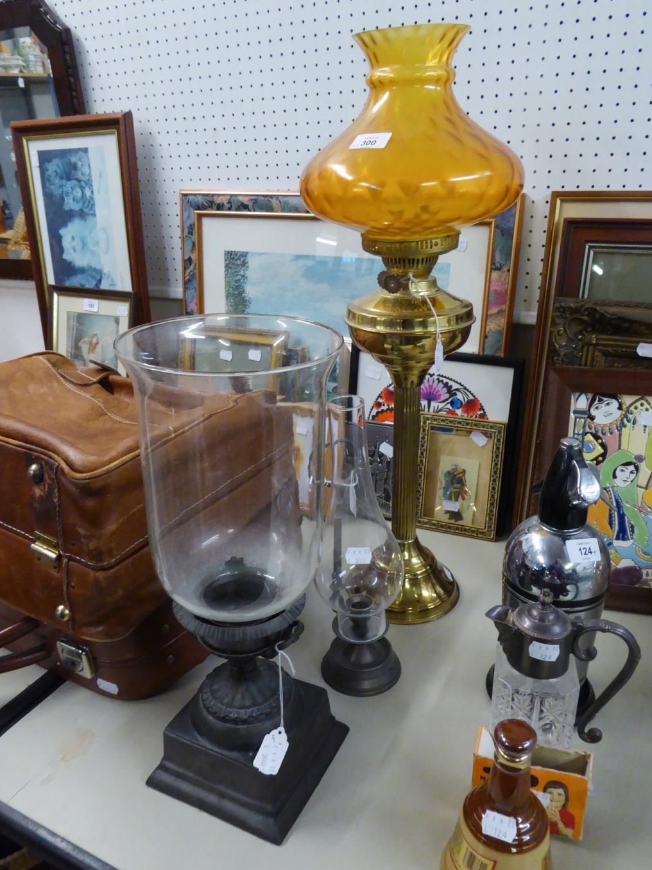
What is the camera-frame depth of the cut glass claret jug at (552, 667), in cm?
64.4
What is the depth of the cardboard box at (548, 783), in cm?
59.6
